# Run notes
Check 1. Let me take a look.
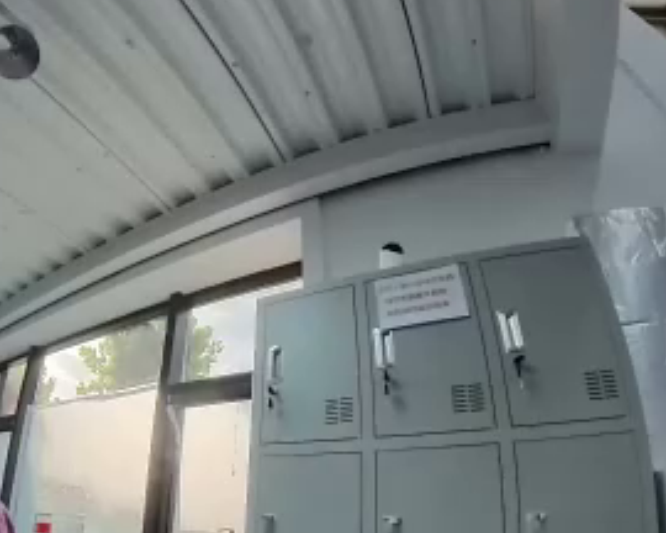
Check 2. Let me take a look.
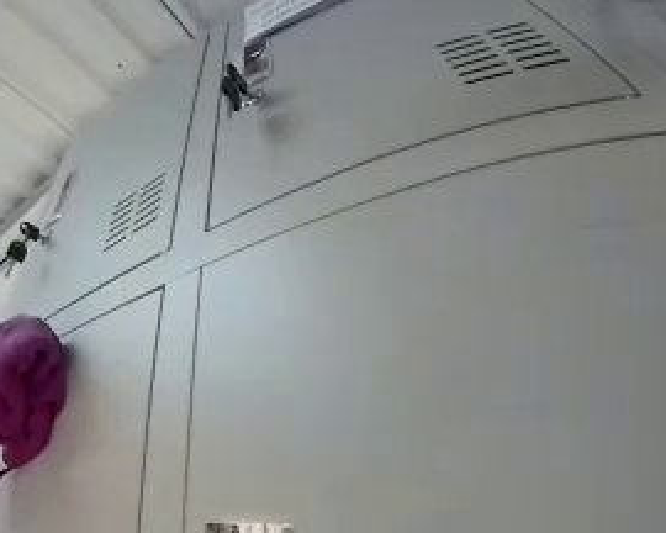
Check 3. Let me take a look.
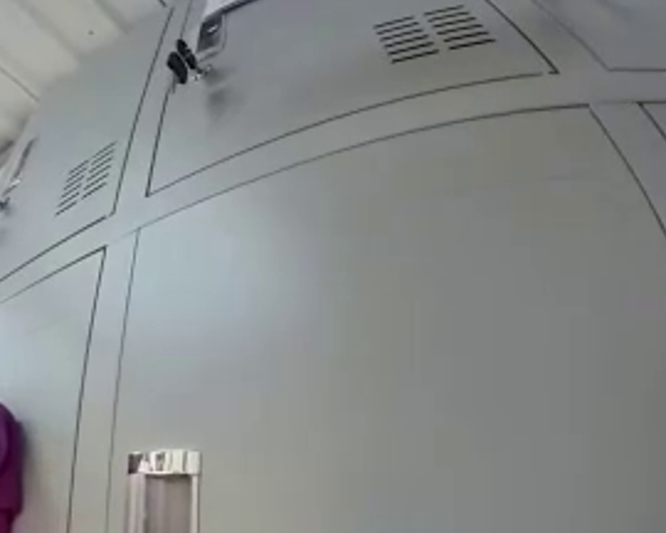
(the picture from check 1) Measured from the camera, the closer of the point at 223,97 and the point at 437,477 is the point at 437,477.
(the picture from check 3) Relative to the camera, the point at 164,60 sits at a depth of 36 cm.
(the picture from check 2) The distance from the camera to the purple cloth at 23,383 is 19 cm.
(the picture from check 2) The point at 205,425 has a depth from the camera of 15 cm.
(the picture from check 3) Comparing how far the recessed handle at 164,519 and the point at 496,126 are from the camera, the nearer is the recessed handle at 164,519.
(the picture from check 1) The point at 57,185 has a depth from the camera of 175 cm.
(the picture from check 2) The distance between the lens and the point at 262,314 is 18 cm.
